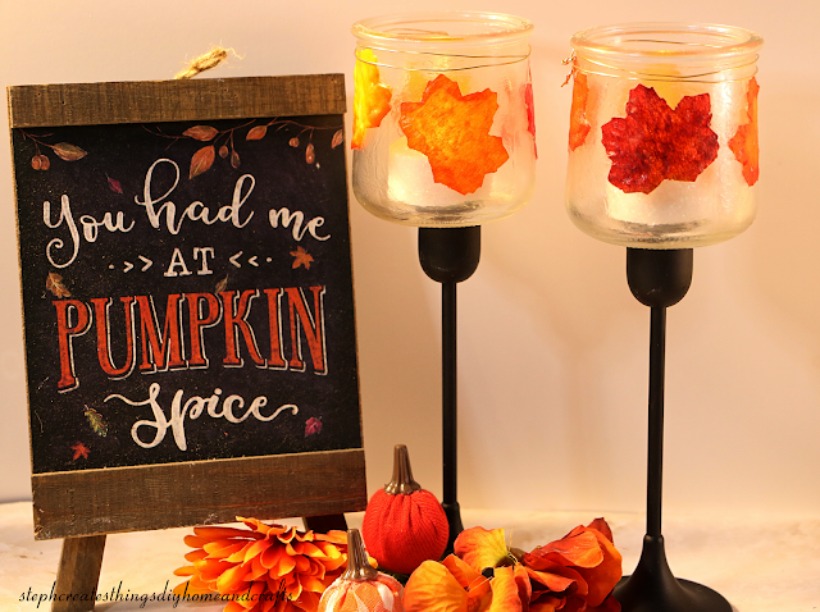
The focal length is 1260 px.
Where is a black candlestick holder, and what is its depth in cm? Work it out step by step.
Location: (450, 272)
Opposite edges: (450, 228), (450, 548)
Apparent size = 548 - 228 = 320 px
True size ≈ 13.2 cm
Depth = focal length × true size / apparent size = 1260 × 13.2 / 320 = 52.0 cm
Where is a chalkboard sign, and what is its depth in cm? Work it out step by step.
Location: (186, 302)
Opposite edges: (174, 83), (197, 521)
Apparent size = √((197 - 174)² + (521 - 83)²) = 439 px
True size ≈ 18.1 cm
Depth = focal length × true size / apparent size = 1260 × 18.1 / 439 = 51.9 cm
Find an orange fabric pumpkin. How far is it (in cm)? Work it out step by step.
Location: (404, 521)
Opposite edges: (399, 444), (408, 572)
Apparent size = √((408 - 399)² + (572 - 444)²) = 128 px
True size ≈ 5.2 cm
Depth = focal length × true size / apparent size = 1260 × 5.2 / 128 = 51.2 cm
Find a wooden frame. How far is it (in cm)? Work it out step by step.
Location: (181, 478)
Opposite edges: (185, 82), (185, 524)
Apparent size = 524 - 82 = 442 px
True size ≈ 18.2 cm
Depth = focal length × true size / apparent size = 1260 × 18.2 / 442 = 51.9 cm
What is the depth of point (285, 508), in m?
0.53
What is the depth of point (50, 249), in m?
0.51
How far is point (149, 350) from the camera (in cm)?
52.1
